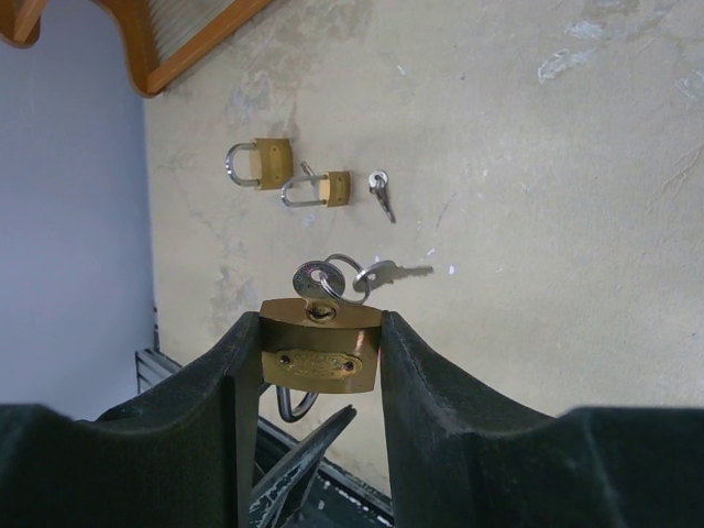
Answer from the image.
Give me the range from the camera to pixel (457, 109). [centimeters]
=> 34.4
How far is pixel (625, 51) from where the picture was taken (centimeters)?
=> 27.3
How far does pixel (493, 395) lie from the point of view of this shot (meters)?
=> 0.084
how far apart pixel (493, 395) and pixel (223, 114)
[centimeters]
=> 50.4
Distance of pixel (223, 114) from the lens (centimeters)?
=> 52.2
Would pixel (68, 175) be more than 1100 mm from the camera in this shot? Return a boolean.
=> false
